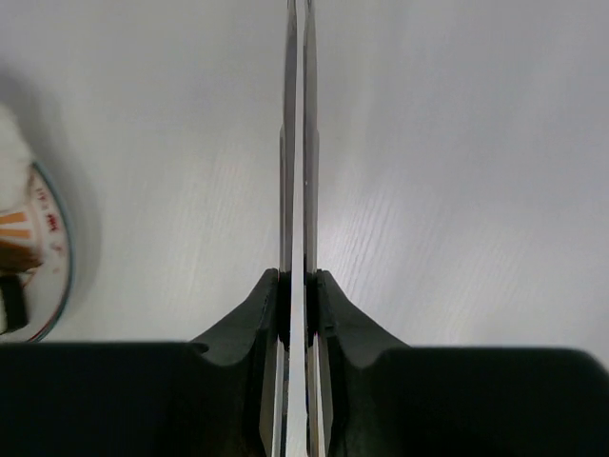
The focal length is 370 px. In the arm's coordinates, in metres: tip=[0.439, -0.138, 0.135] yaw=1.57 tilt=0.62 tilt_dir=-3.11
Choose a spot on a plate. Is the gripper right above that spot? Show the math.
Plate: pixel (36, 226)
Where the gripper would land: (306, 218)
Offset right in the picture ≈ -0.198 m
Offset up in the picture ≈ -0.008 m
Picture right, in the arm's axes = (cos(yaw), sin(yaw)) = (cos(1.57), sin(1.57)) = (0.001, 1.000)
Picture up, in the arm's axes = (-sin(yaw), cos(yaw)) = (-1.000, 0.001)
Move = offset right * picture right + offset up * picture up = -0.198 * (0.001, 1.000) + (-0.008) * (-1.000, 0.001) = (0.008, -0.198) m
New position = tip + move = (0.439, -0.138) + (0.008, -0.198) = (0.447, -0.336) m
Distance to move = sqrt(0.008^2 + (-0.198)^2) = 0.198 m
Lined up (within 0.02 m)? 0.198 >= 0.02, so no
